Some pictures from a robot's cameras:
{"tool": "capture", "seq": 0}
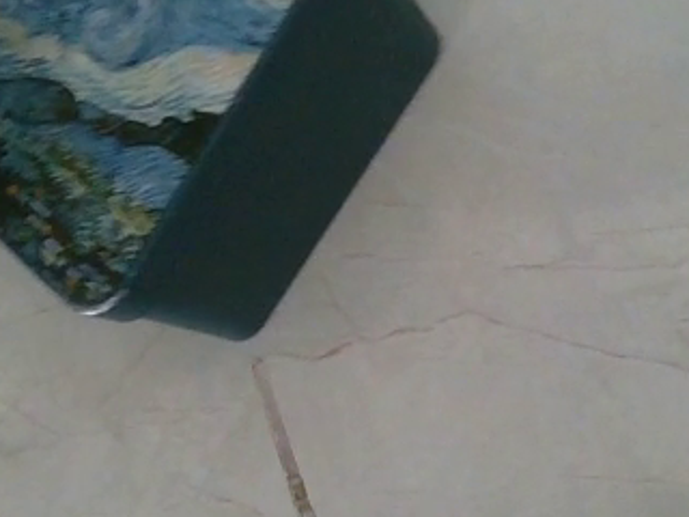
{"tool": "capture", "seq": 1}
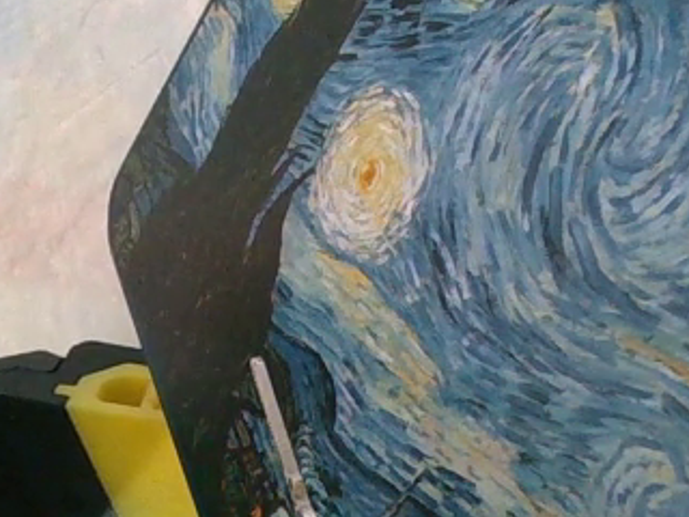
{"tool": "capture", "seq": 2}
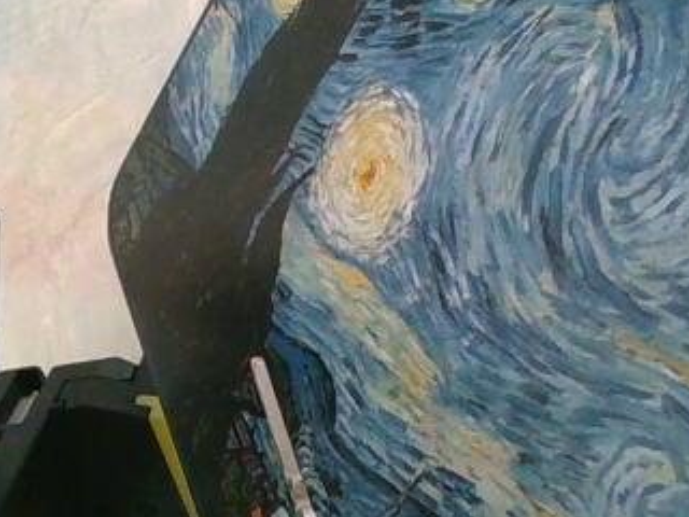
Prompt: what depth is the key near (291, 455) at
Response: About 11.8 cm.

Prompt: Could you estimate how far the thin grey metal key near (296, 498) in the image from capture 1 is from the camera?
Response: About 11.2 cm.

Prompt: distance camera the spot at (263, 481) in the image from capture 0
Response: About 26.9 cm.

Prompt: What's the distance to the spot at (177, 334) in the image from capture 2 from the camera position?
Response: About 14.8 cm.

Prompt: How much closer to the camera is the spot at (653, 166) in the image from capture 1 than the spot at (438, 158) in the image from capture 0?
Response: 18.3 cm.

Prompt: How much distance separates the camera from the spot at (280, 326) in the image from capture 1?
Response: About 12.5 cm.

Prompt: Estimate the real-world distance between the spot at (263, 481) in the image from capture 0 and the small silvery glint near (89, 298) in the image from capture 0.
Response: About 8.8 cm.

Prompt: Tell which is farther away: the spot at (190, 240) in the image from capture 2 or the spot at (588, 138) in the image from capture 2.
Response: The spot at (190, 240) in the image from capture 2.

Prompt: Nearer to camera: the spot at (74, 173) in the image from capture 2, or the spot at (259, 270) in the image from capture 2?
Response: The spot at (259, 270) in the image from capture 2.

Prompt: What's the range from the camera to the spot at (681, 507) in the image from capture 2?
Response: About 7.6 cm.

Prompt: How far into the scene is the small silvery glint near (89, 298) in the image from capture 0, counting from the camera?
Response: About 22.0 cm.

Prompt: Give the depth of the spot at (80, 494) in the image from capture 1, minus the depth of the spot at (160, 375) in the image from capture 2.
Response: 3.4 cm.

